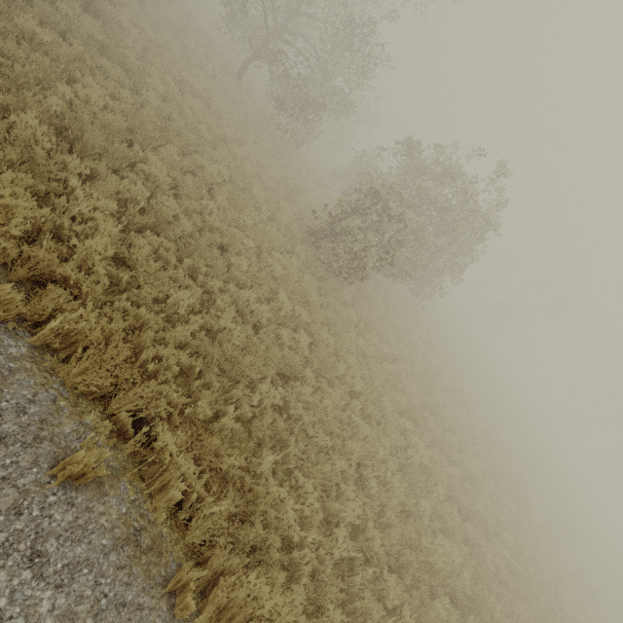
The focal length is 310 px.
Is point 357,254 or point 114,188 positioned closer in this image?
point 114,188

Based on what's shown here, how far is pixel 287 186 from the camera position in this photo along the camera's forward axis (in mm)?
14148

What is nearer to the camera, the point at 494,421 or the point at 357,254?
the point at 357,254

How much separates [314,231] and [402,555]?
9.98 m

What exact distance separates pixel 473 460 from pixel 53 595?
12902 millimetres

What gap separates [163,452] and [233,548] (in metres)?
1.68

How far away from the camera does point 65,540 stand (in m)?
2.75

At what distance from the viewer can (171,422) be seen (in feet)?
15.1

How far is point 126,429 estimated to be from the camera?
3.99 m

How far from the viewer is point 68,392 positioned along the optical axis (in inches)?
142

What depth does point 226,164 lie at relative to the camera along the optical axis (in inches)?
442

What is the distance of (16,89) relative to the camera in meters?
5.84

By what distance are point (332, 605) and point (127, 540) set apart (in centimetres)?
298

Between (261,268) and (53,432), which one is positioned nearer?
(53,432)

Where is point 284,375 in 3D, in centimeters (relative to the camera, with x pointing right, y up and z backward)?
(-62, -148, -722)

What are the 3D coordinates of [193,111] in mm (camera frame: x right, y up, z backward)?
(-4274, 7230, -11258)

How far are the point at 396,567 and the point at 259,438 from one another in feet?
12.6

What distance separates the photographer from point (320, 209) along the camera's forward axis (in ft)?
55.6

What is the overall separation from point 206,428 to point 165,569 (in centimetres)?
191

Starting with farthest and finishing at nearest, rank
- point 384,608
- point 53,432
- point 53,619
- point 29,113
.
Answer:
point 384,608 → point 29,113 → point 53,432 → point 53,619

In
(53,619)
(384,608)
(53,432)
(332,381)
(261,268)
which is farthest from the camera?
(261,268)

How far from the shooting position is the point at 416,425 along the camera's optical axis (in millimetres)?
10375

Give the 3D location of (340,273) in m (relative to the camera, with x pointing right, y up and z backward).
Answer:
(1.14, 1.52, -12.34)
